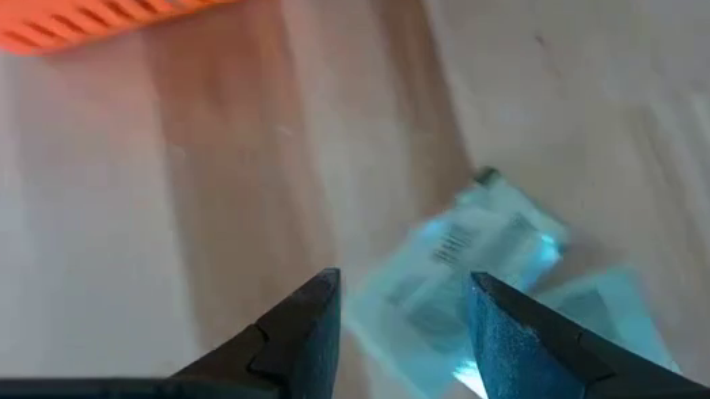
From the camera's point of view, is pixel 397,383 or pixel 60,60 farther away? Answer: pixel 60,60
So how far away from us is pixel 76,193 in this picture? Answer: 13.5 cm
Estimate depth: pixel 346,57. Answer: 14.0 cm
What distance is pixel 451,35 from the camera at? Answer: 14.0 cm
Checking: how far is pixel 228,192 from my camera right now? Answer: 13.3 cm
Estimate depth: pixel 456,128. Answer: 13.4 cm
